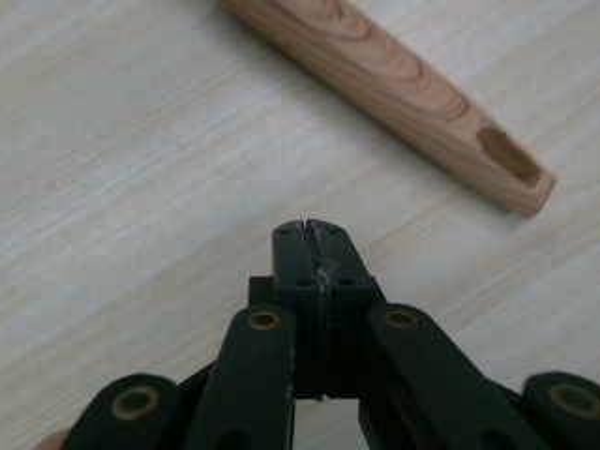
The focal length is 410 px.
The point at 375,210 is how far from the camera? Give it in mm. Roughly 154 millimeters.
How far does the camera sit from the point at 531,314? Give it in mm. Roughly 155 millimeters.
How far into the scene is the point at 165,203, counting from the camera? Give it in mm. Roughly 148 millimeters.
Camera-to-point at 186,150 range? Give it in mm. Roughly 150 millimeters.
